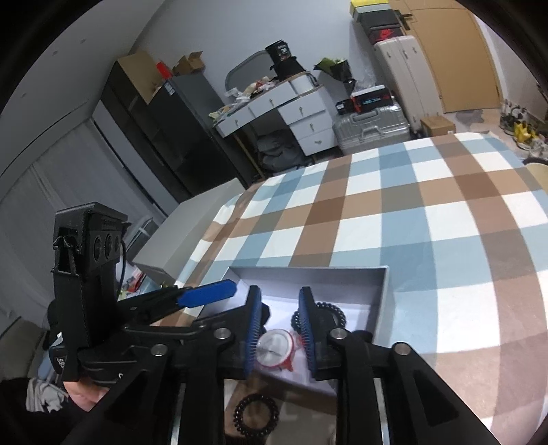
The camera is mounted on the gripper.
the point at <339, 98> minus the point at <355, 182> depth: 113.1 cm
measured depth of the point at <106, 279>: 11.3 cm
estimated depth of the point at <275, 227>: 39.1 cm
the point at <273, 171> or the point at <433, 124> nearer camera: The point at <433, 124>
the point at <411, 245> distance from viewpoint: 21.0 cm
